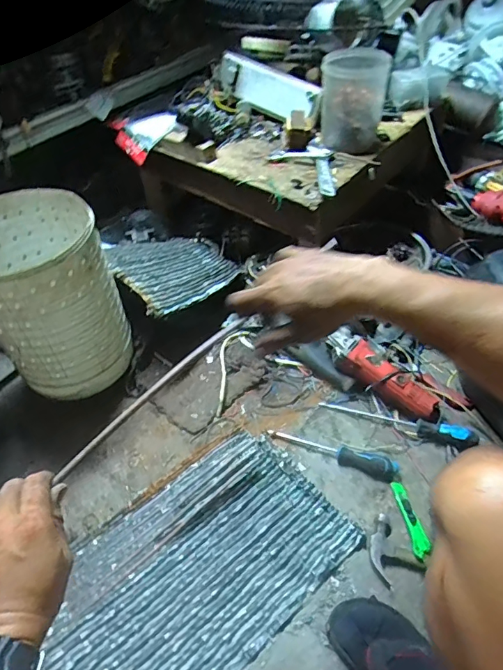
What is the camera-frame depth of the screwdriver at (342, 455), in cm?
89.3
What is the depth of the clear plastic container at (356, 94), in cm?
99.7
